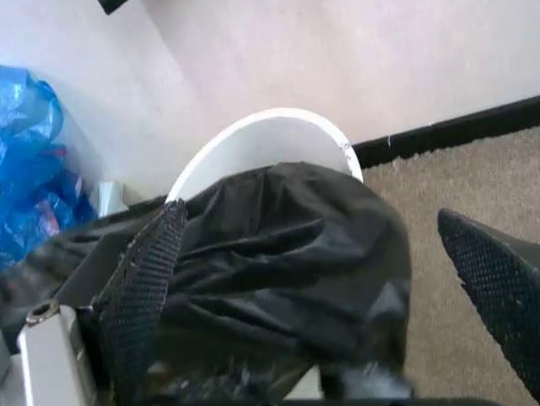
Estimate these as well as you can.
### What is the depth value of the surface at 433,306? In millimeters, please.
466 millimeters

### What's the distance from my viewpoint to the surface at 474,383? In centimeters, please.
39.7 centimeters

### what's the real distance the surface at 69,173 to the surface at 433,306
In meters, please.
0.808 meters

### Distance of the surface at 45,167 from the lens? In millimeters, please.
624 millimeters

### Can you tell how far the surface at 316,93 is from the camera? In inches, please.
21.8 inches

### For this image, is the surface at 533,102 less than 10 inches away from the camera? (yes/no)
no

